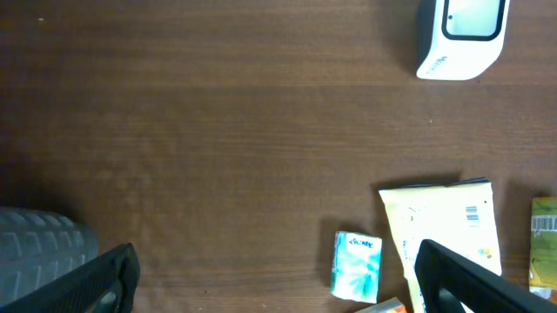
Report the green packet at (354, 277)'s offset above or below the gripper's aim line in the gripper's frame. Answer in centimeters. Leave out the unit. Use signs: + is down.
20.2
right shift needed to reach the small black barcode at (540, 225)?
yes
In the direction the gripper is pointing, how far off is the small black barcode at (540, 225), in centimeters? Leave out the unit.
20.9
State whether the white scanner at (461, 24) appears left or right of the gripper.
right
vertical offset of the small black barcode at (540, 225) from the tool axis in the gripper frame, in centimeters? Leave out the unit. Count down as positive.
16.0
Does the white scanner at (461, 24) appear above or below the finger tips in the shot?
above
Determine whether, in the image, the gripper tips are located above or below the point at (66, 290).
above
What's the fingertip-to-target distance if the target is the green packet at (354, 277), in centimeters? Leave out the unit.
27.5
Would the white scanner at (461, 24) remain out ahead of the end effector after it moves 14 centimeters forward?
yes
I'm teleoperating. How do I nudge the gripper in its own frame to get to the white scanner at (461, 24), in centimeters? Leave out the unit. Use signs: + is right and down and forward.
(22.6, -6.7, 31.4)
